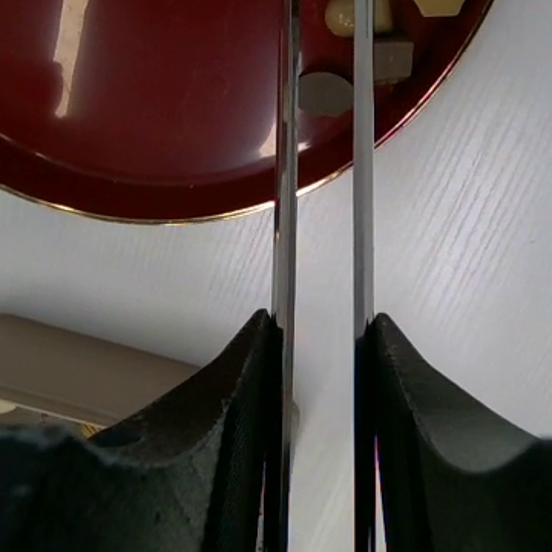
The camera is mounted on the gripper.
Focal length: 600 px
> Current distance from fingertips to the red round plate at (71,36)?
It measures 18.8 centimetres.
